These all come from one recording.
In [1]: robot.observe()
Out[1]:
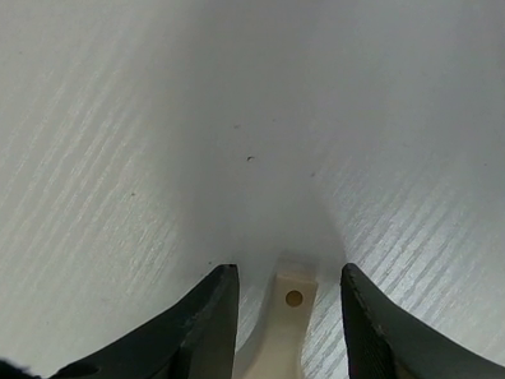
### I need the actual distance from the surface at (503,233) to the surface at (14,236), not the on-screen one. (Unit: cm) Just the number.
14.4

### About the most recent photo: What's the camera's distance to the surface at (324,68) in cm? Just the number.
13.3

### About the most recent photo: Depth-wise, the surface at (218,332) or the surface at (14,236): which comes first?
surface at (218,332)

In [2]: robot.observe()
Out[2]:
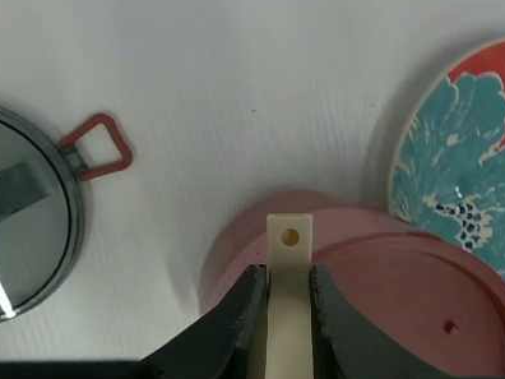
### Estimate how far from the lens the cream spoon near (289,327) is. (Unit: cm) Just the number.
14.7

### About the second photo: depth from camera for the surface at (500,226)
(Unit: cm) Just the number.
36.8

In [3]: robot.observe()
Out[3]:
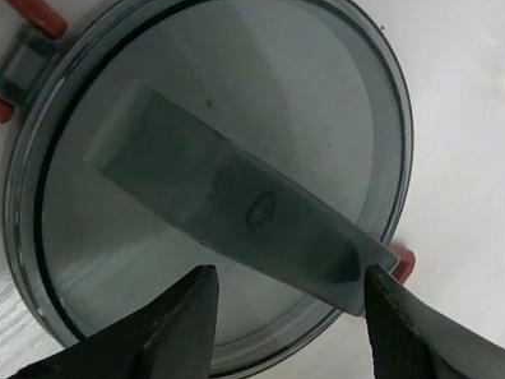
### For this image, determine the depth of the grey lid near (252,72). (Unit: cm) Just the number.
15.9

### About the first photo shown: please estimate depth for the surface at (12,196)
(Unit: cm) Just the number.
14.5

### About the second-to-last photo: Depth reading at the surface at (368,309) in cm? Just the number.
20.2

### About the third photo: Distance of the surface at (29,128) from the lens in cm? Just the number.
12.3

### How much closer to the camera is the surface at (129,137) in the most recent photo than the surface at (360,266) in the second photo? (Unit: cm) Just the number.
7.4

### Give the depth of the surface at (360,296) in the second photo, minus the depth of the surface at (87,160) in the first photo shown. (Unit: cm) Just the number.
5.9

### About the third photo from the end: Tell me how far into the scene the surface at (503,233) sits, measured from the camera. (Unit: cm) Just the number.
14.3

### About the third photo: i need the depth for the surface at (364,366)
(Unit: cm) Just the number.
25.3

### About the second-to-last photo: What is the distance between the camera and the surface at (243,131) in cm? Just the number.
34.2

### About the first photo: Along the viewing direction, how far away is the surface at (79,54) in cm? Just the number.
13.5

